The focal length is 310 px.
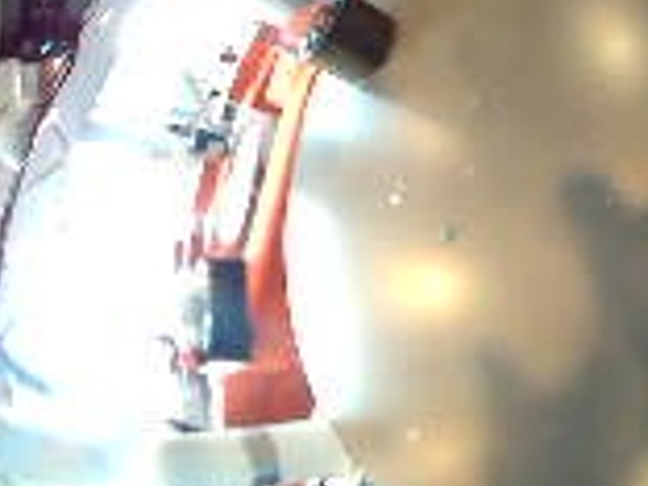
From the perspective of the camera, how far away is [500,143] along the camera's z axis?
20.7 cm

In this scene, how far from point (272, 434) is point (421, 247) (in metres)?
0.355

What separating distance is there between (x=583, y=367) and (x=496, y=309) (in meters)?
0.073

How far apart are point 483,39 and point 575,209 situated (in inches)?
7.76

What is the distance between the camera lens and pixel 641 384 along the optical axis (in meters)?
0.101

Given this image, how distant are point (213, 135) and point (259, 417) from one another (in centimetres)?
408.5

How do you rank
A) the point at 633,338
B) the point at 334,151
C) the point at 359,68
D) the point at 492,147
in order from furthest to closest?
1. the point at 334,151
2. the point at 359,68
3. the point at 492,147
4. the point at 633,338

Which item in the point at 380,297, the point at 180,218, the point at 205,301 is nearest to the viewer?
the point at 380,297

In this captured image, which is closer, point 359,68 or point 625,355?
point 625,355

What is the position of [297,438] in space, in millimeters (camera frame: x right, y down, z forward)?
(-56, 280, 430)

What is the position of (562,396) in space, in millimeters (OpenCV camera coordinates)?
(137, 102, 143)

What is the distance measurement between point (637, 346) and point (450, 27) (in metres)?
0.352

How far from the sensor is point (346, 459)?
1.430ft

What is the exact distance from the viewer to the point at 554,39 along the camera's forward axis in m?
0.165

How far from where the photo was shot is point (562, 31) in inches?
6.23

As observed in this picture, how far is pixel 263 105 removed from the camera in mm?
2759

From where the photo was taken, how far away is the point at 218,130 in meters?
4.568

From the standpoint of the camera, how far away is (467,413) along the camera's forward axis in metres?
0.206

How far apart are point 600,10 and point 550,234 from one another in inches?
7.26

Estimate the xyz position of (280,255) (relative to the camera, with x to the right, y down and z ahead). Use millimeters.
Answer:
(-143, 41, 1057)

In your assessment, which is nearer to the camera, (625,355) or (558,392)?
(625,355)

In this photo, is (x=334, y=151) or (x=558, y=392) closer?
(x=558, y=392)

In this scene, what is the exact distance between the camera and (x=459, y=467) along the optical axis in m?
0.204
